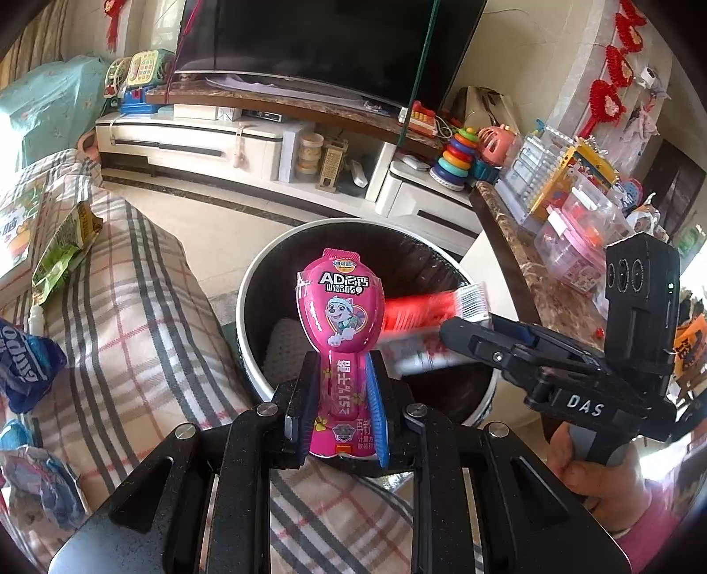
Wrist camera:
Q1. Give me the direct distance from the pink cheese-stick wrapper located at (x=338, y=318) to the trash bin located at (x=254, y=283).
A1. 3.5 in

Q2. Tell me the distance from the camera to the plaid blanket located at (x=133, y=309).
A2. 6.0 in

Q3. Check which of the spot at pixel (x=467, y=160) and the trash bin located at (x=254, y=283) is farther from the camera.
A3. the spot at pixel (x=467, y=160)

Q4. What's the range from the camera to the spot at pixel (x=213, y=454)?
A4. 2.5 in

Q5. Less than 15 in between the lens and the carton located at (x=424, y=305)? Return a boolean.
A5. true

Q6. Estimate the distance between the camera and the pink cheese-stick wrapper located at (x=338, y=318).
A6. 4.8 in

